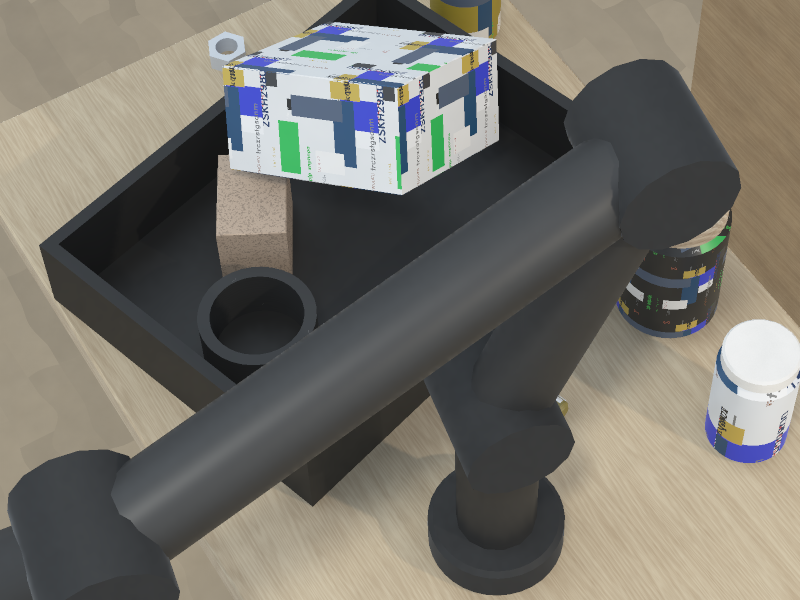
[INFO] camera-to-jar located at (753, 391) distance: 149 centimetres
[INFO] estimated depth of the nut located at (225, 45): 184 centimetres
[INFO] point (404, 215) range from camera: 173 centimetres
